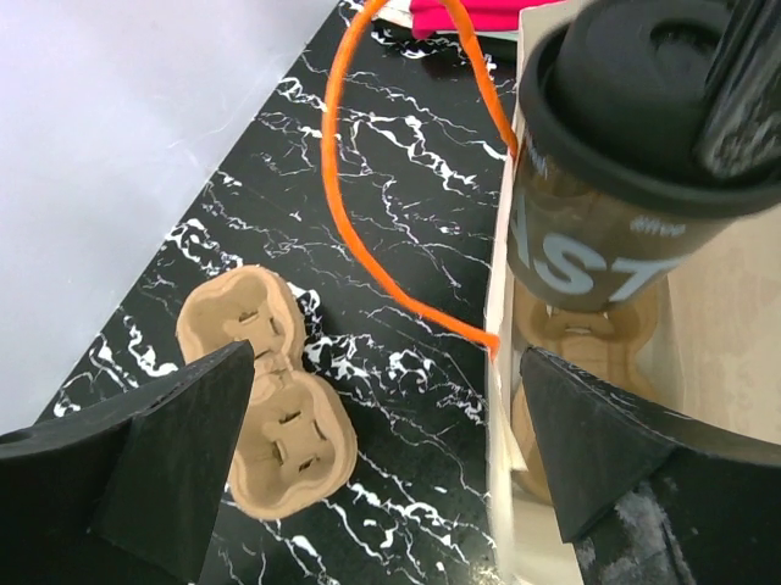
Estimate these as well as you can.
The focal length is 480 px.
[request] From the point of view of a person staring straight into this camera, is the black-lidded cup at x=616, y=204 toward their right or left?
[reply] left
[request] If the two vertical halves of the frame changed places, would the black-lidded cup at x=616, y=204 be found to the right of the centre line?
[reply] no
